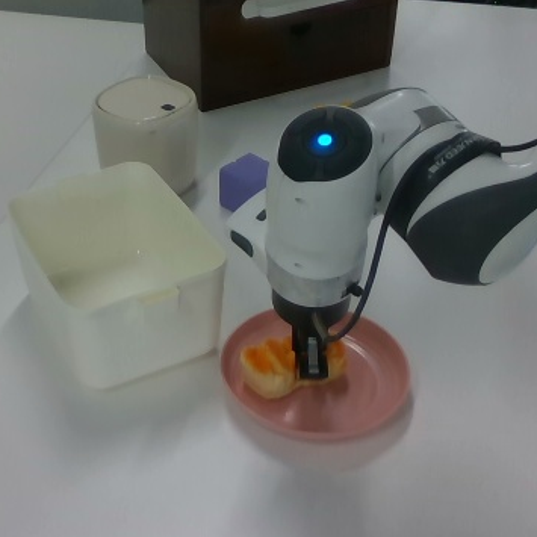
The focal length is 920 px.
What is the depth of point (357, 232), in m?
0.72
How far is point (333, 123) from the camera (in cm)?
69.3
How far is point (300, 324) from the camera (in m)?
0.85
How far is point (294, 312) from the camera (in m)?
0.84
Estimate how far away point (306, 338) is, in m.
0.87
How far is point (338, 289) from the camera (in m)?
0.79
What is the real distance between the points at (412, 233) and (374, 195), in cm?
4.5
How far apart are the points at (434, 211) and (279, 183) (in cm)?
11.9
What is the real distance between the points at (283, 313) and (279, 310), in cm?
0.6
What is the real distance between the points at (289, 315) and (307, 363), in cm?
5.8
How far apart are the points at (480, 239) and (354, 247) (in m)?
0.11
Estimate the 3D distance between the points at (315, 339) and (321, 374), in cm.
3.3
